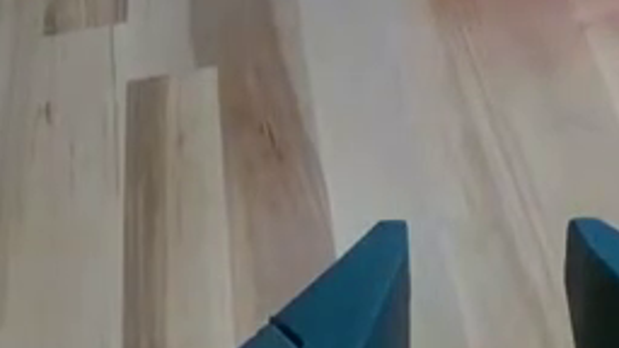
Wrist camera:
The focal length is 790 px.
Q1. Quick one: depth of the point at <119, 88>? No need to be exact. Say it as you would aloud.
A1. thirty-nine centimetres

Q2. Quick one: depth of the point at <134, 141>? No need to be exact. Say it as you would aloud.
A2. thirty-seven centimetres

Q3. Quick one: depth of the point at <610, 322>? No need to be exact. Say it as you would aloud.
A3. eight centimetres

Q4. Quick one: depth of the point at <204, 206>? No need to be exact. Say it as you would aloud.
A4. thirty-five centimetres

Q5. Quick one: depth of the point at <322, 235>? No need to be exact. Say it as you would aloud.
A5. thirty-three centimetres

